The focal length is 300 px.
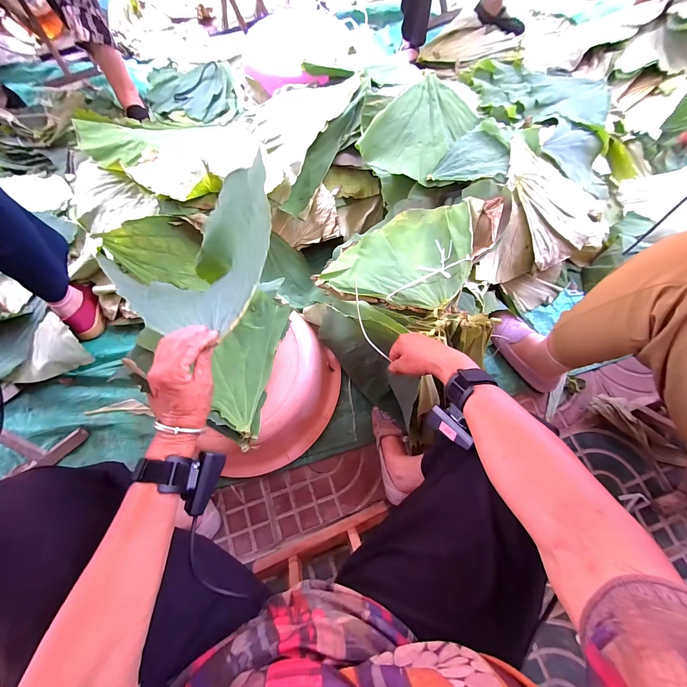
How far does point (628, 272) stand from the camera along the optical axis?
48.0cm

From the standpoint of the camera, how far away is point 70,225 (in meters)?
0.878

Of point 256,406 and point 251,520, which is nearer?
point 256,406

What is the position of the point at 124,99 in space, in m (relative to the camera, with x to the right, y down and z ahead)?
(-0.774, -0.859, 1.053)

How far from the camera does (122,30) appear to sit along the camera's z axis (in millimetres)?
1260

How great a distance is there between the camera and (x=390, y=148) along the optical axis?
75.8cm

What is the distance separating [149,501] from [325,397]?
47.5cm

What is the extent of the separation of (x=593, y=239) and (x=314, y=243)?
0.765 metres

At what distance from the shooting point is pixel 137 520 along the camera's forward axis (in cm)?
29.2

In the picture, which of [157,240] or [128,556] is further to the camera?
[157,240]

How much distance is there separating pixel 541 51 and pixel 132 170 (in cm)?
150.9

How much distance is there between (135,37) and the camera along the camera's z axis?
4.252ft

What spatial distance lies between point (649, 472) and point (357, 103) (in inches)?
46.79

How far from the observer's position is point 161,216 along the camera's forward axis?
2.646ft

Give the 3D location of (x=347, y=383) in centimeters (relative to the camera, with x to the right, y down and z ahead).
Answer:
(1.0, 10.6, 78.1)

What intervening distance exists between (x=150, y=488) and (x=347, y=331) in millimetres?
480

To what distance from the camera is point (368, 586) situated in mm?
349

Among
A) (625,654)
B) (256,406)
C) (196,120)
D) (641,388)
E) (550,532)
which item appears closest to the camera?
(625,654)

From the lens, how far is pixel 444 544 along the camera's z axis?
336 millimetres

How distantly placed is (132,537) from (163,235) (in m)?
0.779

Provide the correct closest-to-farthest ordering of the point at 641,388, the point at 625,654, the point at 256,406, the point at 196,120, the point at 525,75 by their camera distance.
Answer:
the point at 625,654
the point at 256,406
the point at 641,388
the point at 525,75
the point at 196,120

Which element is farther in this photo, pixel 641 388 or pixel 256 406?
pixel 641 388

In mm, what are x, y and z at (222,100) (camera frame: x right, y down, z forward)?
(-452, -906, 1112)
